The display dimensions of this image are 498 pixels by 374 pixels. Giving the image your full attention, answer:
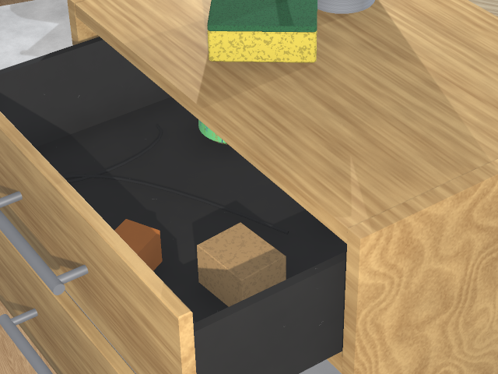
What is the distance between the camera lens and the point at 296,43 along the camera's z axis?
108.6 cm

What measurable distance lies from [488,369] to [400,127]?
0.840 ft

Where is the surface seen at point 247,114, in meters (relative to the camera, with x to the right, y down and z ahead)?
(-0.001, -0.062, 1.032)

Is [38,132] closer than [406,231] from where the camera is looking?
No

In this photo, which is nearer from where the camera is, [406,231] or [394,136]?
[406,231]

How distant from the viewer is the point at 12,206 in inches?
43.73

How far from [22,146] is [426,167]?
0.345 meters

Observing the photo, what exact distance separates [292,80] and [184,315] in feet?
0.985

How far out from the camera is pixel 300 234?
1.118 metres

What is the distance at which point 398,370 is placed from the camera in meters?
1.017

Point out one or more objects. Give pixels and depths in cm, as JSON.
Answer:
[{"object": "box", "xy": [239, 264], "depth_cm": 101.7}]

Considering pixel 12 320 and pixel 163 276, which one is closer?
pixel 163 276

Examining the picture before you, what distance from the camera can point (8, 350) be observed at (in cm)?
249.3

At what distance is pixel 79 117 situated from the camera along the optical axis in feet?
4.114

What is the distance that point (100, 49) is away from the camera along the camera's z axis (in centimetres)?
122.6

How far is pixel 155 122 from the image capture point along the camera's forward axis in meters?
1.273

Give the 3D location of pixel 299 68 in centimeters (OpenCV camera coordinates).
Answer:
(4.7, -10.9, 109.3)

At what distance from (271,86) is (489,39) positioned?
0.726 ft
